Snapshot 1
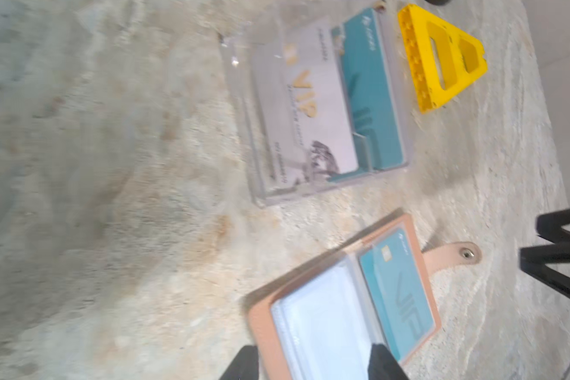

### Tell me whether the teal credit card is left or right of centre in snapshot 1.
right

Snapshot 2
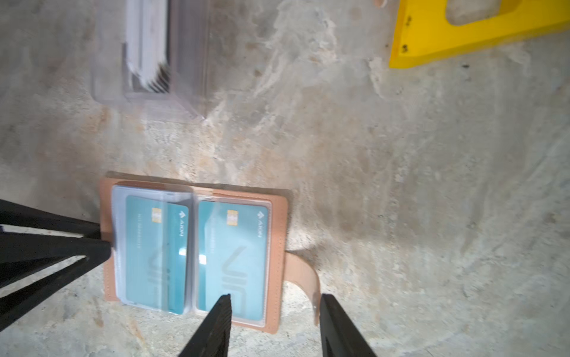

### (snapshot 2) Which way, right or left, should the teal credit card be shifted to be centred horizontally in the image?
right

